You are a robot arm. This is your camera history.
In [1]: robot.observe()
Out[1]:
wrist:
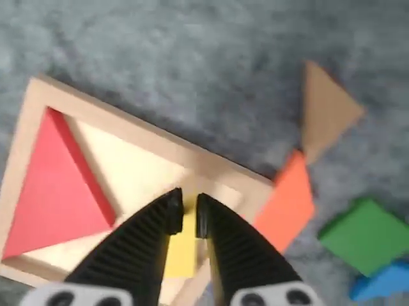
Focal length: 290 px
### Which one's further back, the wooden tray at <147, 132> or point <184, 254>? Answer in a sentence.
I'd go with point <184, 254>.

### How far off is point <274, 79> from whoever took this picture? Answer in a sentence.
The camera is 12.7 centimeters from point <274, 79>.

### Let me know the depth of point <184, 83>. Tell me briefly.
Approximately 12.9 centimeters.

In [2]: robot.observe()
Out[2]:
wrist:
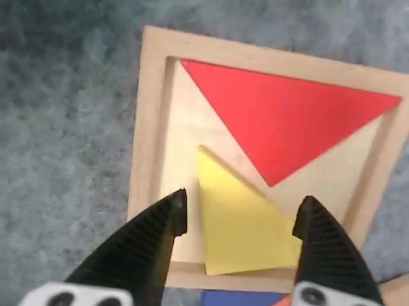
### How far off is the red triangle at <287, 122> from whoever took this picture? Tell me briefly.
Approximately 13.0 centimeters.

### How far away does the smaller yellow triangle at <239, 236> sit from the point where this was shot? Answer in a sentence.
That's 14.6 centimeters.

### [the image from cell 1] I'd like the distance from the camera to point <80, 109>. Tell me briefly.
Somewhere near 12.9 centimeters.

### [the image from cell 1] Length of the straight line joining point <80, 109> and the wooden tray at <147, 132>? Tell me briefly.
Around 3.1 centimeters, point to point.

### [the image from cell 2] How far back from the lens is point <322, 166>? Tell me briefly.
14.2 centimeters or so.

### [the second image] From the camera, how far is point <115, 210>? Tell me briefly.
Maybe 14.1 centimeters.

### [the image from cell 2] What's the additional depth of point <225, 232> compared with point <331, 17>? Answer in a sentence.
Depth difference is 2.3 centimeters.

